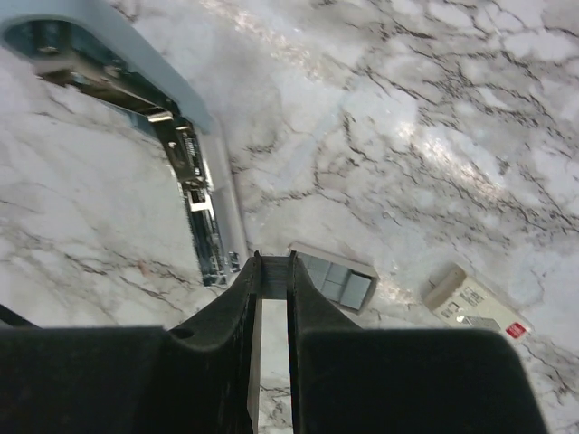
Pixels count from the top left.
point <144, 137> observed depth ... 0.212 m
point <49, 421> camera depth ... 0.029 m
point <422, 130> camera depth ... 0.197 m
